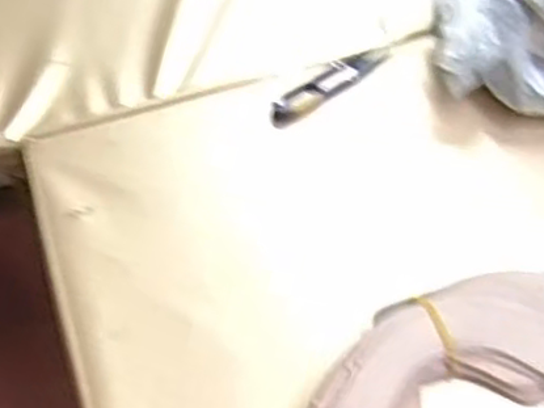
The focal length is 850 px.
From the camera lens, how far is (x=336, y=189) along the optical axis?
0.547 metres

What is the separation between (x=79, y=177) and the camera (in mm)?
535

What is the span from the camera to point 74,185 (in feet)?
1.745

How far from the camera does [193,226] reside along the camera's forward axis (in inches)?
20.70

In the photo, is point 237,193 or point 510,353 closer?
point 510,353

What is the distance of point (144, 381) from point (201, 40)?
25.3 cm

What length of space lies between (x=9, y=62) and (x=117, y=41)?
7.5 cm

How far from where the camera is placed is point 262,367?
1.570 ft

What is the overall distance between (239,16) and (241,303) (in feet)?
0.755

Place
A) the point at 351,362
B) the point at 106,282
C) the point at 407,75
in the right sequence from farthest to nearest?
the point at 407,75
the point at 106,282
the point at 351,362

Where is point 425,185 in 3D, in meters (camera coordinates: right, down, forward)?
(0.100, -0.012, 0.548)

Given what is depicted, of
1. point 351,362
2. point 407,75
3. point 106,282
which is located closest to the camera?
point 351,362

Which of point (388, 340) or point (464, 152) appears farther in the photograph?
point (464, 152)

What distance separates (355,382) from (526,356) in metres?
0.099

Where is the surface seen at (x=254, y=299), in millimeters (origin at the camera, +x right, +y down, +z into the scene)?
(-10, 56, 503)

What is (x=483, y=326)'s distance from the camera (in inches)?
18.60

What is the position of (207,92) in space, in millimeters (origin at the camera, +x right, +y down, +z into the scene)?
(-44, -77, 581)

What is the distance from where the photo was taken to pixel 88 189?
533 millimetres

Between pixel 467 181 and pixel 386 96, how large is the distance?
83 mm

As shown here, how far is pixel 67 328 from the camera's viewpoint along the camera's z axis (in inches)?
19.40

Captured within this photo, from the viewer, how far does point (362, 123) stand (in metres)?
0.570
